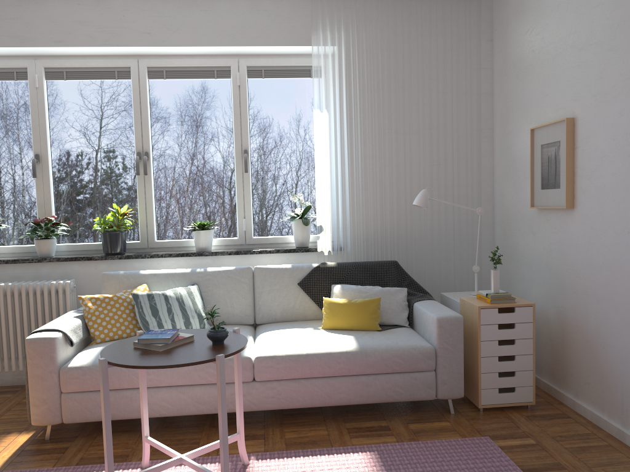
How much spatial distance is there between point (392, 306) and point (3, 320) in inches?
106

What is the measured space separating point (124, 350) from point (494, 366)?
2096 millimetres

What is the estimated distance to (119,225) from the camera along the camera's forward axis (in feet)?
13.2

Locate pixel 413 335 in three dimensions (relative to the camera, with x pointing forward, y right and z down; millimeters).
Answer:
(3318, 597, 550)

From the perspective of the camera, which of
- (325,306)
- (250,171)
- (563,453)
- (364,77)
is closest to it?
(563,453)

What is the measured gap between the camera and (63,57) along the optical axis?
4.13 metres

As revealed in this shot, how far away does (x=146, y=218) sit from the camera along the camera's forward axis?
4269mm

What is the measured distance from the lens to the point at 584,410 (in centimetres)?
313

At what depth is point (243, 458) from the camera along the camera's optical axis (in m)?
2.64

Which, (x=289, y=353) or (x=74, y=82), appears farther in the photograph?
(x=74, y=82)

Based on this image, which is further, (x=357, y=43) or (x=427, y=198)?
(x=357, y=43)

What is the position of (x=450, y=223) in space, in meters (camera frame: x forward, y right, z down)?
(4.19, 1.04, -0.17)

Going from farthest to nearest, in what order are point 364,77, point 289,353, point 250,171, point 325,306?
point 250,171, point 364,77, point 325,306, point 289,353

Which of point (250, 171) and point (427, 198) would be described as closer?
point (427, 198)

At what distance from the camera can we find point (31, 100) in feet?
13.5

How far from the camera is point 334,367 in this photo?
3.09 metres

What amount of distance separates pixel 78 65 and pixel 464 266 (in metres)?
3.33

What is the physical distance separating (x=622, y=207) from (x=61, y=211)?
382cm

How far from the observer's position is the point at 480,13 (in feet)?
13.4

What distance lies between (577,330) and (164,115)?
3.28 m

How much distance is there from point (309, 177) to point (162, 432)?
87.6 inches

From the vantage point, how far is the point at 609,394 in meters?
2.92

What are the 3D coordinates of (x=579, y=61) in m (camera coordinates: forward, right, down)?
(3.08, 1.49, -1.04)
